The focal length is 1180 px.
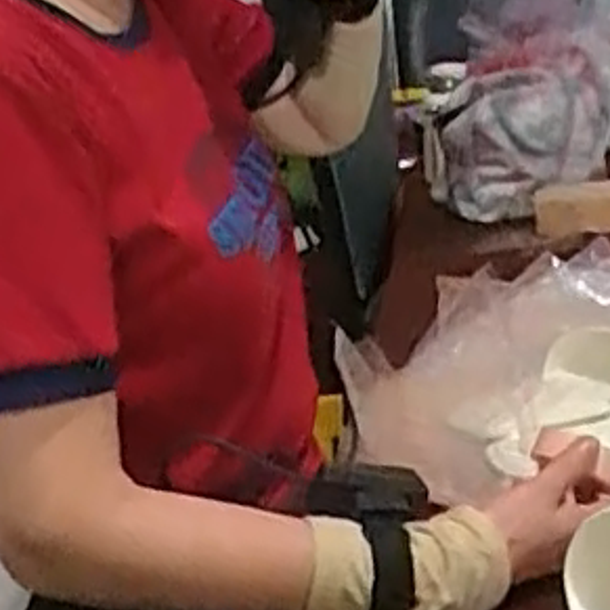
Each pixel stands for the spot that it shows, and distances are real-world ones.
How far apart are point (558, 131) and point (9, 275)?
1.205 metres

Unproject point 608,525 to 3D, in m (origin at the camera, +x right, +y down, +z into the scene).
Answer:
(0.147, 0.107, 0.566)

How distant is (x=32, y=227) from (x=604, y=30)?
189.6cm

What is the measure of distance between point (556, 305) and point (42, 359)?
0.676 m

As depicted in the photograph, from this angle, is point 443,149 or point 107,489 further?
point 443,149

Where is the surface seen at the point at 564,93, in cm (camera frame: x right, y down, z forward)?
(38.0, -31.0, 170.8)

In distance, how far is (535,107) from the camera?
1669 mm

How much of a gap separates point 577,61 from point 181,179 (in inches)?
74.46

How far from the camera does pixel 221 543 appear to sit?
0.651 meters

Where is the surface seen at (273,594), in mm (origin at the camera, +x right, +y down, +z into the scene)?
(-17, 156, 637)

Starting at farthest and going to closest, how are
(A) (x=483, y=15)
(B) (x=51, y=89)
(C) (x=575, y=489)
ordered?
(A) (x=483, y=15)
(C) (x=575, y=489)
(B) (x=51, y=89)

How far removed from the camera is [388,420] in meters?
0.970

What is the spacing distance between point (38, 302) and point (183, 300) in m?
0.108

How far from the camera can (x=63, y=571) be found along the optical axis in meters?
0.644

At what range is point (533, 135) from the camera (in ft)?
5.468

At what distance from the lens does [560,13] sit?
7.493 feet

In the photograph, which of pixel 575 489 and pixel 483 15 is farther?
pixel 483 15

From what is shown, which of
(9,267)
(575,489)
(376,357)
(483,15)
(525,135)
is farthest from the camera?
(483,15)

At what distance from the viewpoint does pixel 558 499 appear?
731mm

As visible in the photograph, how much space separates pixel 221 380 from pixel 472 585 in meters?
0.187

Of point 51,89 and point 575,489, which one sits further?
point 575,489

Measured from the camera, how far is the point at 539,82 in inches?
67.13

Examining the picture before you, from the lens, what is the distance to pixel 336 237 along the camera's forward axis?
1.999 metres
